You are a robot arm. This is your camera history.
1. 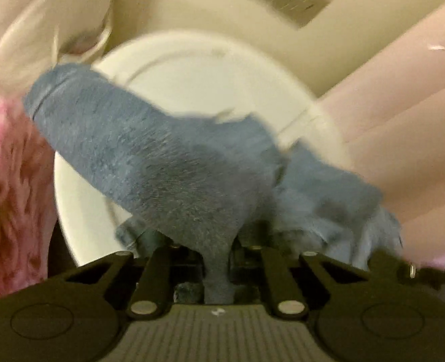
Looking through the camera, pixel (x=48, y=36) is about 20 centimetres away.
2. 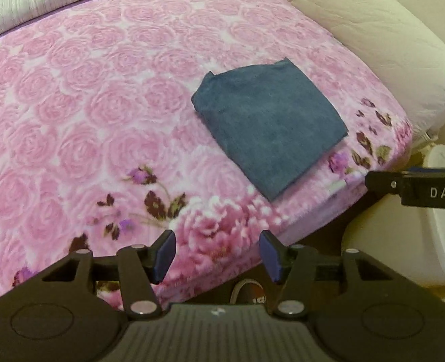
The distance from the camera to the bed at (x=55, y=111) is 44 centimetres.
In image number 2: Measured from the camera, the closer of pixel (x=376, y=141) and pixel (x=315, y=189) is pixel (x=315, y=189).
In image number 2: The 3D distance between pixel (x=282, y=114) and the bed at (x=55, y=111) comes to 47 centimetres.
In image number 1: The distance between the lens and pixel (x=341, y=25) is 31 centimetres.
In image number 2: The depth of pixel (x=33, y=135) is 41 centimetres.
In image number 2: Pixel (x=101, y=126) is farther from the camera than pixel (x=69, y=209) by 9 centimetres.
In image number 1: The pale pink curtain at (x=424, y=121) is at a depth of 25 centimetres.
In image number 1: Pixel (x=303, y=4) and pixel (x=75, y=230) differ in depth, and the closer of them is pixel (x=75, y=230).
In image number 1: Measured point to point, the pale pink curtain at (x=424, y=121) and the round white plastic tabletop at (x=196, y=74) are 31 centimetres apart.
